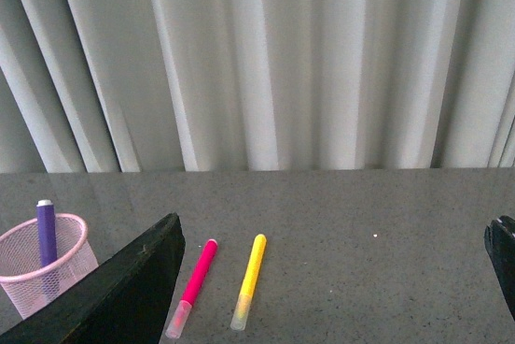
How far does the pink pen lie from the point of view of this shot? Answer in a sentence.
From where the picture was taken, the pink pen is about 0.408 m away.
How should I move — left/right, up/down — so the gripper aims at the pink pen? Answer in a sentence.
The in-plane displacement between the gripper axis and the pink pen amounts to 0.131 m to the left and 0.284 m down.
